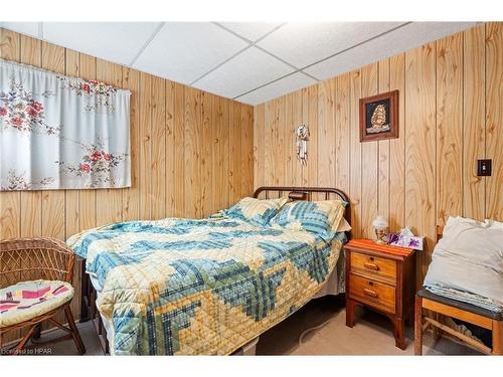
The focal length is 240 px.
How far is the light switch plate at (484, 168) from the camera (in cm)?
168.1
